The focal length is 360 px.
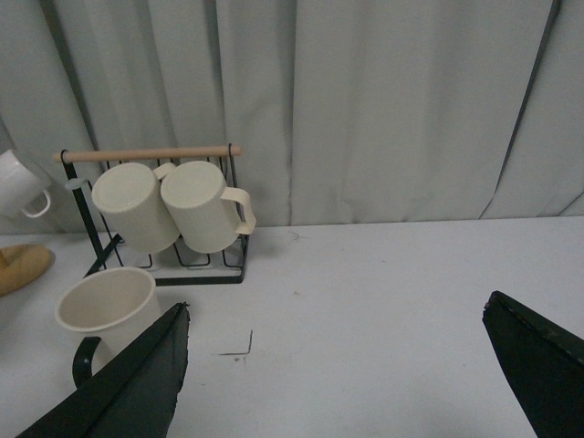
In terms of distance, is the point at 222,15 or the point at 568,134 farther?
the point at 568,134

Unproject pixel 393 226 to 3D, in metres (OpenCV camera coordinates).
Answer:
(0.173, 0.006, 0.623)

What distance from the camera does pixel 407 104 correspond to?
50.1cm

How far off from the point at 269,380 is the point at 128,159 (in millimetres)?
325

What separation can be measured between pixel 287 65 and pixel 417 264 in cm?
33.3

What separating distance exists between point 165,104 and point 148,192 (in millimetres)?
158

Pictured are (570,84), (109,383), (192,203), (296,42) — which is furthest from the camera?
(570,84)

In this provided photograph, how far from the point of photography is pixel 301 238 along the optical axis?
59.9 centimetres

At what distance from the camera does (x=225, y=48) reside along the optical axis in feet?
1.432

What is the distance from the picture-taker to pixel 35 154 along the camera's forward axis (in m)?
0.529

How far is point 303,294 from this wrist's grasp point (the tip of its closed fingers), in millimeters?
389

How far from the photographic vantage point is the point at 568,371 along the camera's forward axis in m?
0.072

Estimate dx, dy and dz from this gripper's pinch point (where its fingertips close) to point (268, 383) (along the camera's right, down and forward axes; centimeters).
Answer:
(-3.2, 14.1, 26.8)

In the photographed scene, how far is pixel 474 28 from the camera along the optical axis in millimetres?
447

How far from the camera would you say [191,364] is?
15.36 inches

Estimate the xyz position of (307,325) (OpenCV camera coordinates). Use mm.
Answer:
(17, 122, 436)

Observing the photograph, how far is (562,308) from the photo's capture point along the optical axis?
0.450 meters

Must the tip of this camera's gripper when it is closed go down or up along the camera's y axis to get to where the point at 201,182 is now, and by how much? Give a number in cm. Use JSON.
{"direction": "up", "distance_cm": 7.0}

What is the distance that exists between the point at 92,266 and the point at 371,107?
1.501 ft

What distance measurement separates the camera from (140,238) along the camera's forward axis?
445 mm

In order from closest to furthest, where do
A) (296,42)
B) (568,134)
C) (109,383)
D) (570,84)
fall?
1. (109,383)
2. (296,42)
3. (570,84)
4. (568,134)

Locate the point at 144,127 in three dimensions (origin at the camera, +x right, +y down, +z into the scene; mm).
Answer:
(-208, -135, 509)

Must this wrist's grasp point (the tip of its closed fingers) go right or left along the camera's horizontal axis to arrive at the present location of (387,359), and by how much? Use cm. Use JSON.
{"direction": "right", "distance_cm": 9.4}

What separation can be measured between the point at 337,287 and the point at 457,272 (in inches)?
7.00

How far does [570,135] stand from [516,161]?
77 millimetres

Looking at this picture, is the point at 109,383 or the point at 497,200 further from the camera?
the point at 497,200

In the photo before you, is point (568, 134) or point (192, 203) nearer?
point (192, 203)
